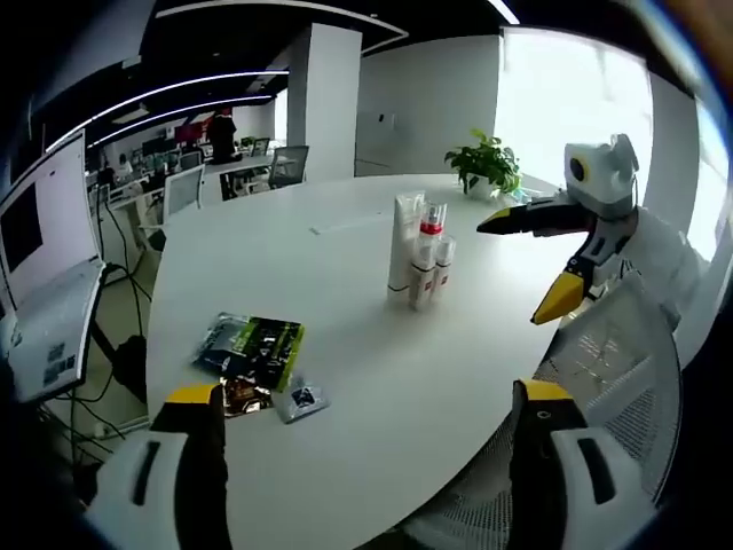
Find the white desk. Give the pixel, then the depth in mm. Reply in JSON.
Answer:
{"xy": [344, 378], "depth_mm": 278}

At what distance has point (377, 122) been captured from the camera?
10.135ft

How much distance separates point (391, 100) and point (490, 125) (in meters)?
1.533

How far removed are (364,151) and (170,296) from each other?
3.710 m

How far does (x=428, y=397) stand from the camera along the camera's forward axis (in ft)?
0.850

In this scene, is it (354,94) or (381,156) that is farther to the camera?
(381,156)

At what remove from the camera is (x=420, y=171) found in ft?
9.596

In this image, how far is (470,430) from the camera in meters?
0.218

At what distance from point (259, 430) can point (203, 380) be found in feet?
0.362

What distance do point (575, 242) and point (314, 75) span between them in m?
2.981

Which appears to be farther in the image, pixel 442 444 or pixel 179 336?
pixel 179 336

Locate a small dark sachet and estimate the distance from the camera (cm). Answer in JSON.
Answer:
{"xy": [301, 399], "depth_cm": 24.7}

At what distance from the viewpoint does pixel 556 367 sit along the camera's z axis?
27.5 centimetres

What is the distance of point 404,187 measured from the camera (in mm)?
1155

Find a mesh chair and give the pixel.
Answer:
(607, 378)

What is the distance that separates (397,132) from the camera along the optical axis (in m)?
2.925

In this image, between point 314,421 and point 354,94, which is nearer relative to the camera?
point 314,421

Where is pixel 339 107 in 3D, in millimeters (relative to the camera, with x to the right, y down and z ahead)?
(-385, -2084, 2460)

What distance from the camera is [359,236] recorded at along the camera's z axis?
0.616 meters

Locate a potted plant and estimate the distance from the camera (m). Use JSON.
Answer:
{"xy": [487, 169], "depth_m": 0.956}

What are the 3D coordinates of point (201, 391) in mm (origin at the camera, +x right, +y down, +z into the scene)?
(-78, 53, 81)
